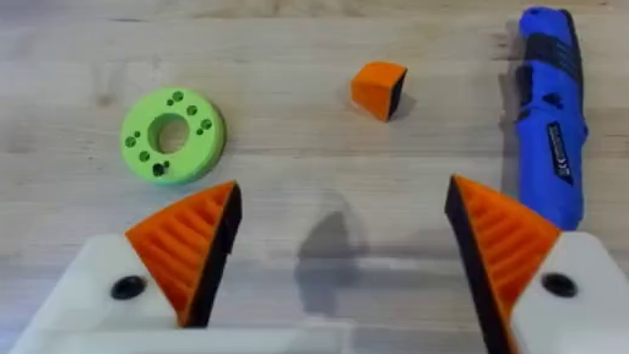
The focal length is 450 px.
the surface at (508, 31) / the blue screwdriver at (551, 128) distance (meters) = 0.12
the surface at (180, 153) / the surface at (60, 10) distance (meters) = 0.21
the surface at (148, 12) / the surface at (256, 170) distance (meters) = 0.20
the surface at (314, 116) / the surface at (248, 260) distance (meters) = 0.14
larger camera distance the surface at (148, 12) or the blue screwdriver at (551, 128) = surface at (148, 12)
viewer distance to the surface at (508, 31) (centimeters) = 41
